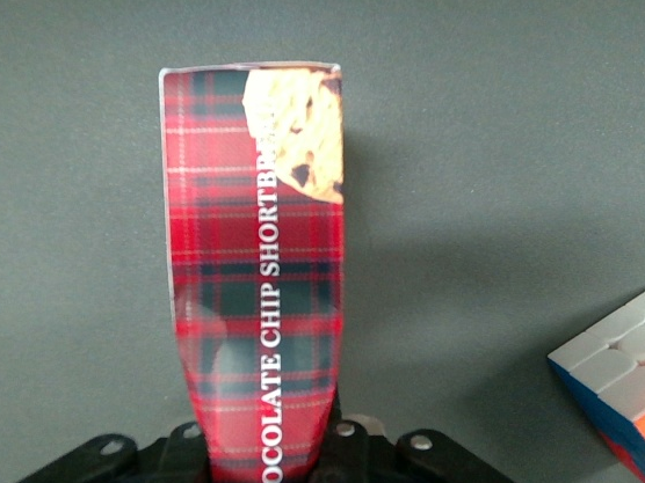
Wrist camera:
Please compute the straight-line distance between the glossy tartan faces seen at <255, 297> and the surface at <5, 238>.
14.5 cm
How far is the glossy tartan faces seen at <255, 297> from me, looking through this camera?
9.7 cm
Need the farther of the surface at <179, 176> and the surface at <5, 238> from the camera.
the surface at <5, 238>
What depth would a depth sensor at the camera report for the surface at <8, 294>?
18.2 cm
